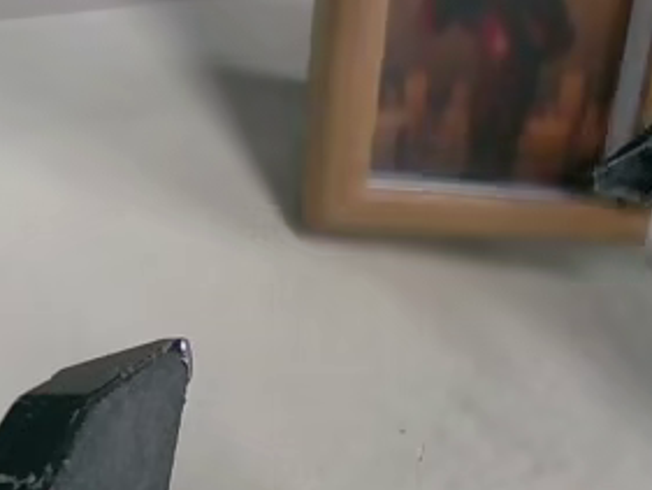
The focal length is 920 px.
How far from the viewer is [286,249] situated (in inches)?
10.55

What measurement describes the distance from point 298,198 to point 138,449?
20.3 centimetres

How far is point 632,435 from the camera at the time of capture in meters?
0.26

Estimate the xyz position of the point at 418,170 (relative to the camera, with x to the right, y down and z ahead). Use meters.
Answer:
(0.028, -0.022, 0.278)

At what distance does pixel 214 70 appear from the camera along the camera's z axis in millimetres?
331

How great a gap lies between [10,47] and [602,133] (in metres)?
0.19

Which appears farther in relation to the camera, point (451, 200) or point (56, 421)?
point (451, 200)

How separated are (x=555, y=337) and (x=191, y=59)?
6.23 inches

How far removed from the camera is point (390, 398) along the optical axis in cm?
23.5

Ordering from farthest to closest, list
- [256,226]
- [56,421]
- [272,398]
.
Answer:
1. [256,226]
2. [272,398]
3. [56,421]

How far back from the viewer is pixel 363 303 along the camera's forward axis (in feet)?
0.86

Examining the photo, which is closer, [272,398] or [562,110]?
[272,398]

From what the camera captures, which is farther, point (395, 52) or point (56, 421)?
point (395, 52)

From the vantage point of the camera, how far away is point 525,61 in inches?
10.98

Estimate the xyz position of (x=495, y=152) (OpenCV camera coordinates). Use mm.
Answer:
(53, -29, 284)

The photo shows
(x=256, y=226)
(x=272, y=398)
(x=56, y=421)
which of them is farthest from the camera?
(x=256, y=226)

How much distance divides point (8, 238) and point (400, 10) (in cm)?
12.1

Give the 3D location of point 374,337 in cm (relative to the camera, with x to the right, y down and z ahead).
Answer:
(1.4, 2.6, 25.1)

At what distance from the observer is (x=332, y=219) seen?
270mm

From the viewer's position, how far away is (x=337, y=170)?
0.27 metres

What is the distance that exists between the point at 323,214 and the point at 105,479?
0.630ft

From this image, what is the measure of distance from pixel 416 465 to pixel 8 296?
0.10m

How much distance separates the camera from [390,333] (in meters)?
0.26
